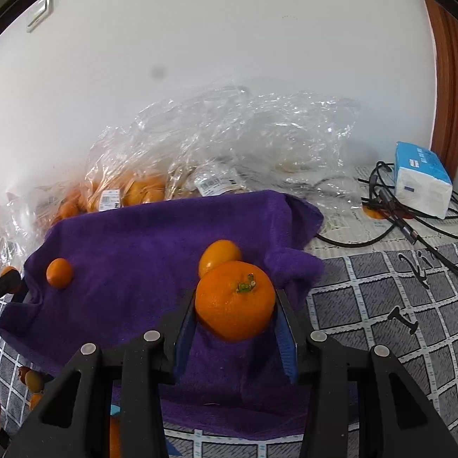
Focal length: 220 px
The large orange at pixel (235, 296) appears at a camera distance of 4 in.
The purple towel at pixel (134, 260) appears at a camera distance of 9 in.
